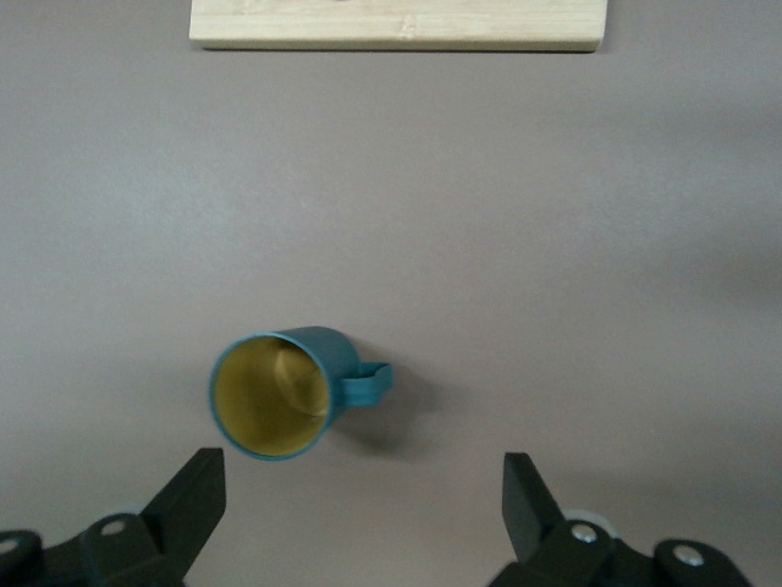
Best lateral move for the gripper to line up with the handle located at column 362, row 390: left.
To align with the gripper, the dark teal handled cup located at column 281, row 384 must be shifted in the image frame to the right.
